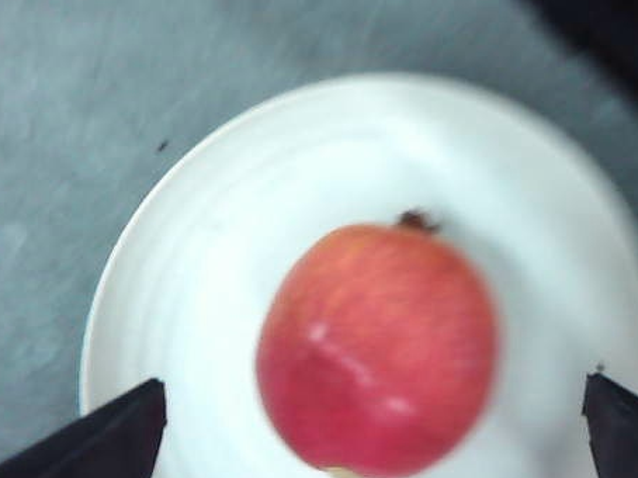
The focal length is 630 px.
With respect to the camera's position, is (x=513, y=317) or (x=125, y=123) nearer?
(x=513, y=317)

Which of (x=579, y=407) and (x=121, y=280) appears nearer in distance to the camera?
(x=579, y=407)

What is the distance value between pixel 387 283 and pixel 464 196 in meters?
0.08

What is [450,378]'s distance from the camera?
17.6cm

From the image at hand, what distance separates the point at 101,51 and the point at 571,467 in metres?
0.26

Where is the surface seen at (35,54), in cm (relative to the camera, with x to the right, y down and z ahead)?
(-13.1, -8.6, 31.0)

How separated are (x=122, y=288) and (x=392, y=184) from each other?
11.3 centimetres

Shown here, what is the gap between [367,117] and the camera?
0.25 meters

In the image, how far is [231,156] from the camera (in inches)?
10.16

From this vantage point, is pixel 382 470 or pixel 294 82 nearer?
pixel 382 470

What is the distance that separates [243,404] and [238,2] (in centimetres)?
17.8

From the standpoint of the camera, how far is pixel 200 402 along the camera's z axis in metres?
0.25

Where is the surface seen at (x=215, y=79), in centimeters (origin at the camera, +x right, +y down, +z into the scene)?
(-4.5, -7.1, 28.8)

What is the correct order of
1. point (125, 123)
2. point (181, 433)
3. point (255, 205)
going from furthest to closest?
point (125, 123) → point (255, 205) → point (181, 433)

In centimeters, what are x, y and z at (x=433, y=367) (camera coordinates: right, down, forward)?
(3.2, 3.6, 17.5)

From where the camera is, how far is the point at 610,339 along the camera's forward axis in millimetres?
224

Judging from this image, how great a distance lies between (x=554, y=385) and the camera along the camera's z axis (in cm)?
22.4

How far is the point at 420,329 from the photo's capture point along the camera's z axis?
0.18m

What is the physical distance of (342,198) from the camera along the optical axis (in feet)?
0.86

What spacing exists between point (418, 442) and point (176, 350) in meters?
0.12

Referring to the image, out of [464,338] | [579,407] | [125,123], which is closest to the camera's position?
[464,338]

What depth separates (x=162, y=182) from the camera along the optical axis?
0.829ft

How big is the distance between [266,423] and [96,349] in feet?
0.22
